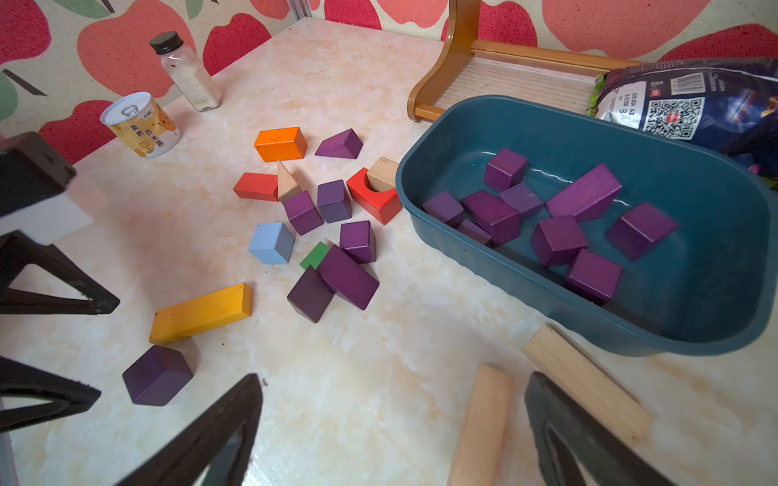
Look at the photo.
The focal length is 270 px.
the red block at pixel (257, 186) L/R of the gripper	left
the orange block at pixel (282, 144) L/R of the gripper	left
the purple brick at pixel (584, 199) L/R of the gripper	right
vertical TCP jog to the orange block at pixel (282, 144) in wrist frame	1.0 inches up
